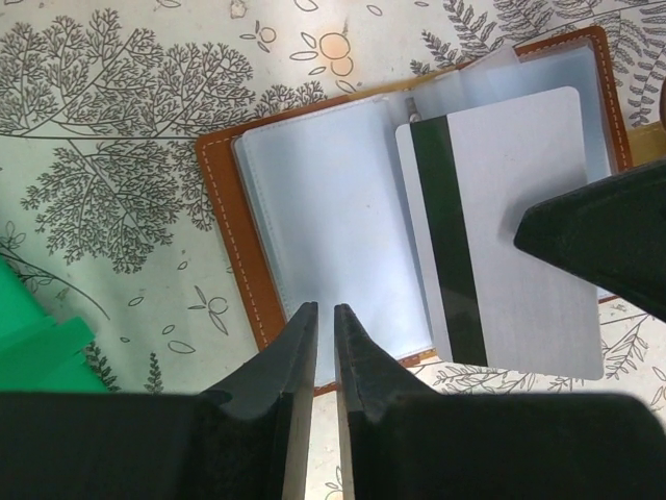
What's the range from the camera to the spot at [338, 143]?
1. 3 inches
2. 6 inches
2. 6 inches

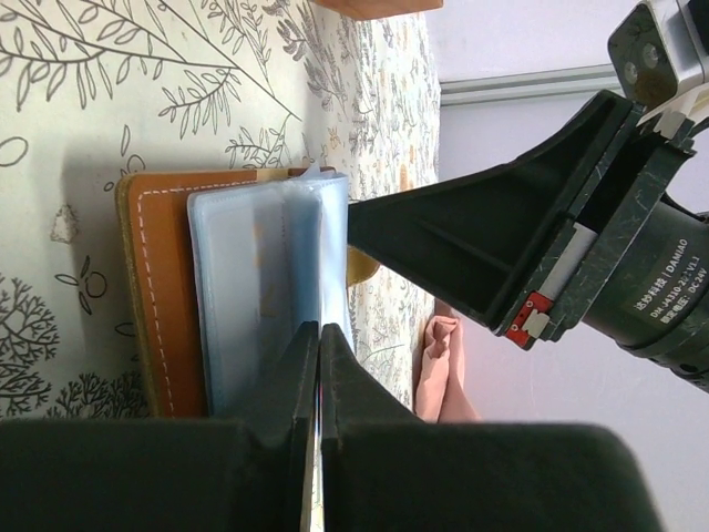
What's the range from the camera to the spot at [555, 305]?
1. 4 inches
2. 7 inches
2. 7 inches

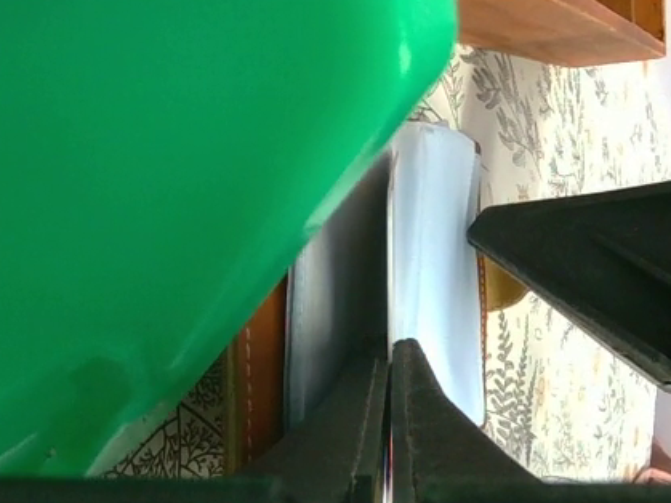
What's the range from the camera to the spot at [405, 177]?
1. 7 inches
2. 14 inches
1. 7 inches

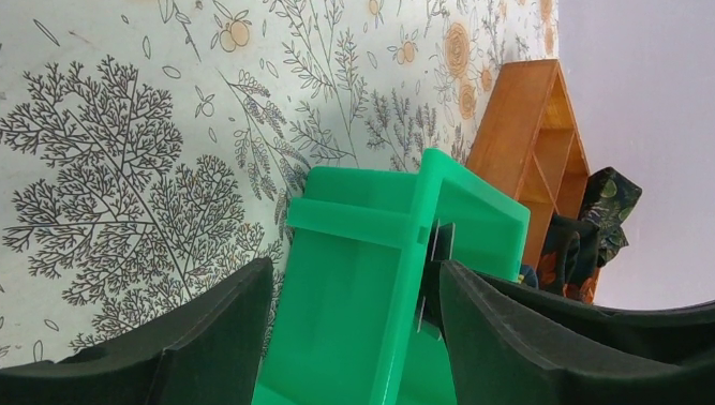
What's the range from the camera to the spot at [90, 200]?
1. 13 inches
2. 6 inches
2. 6 inches

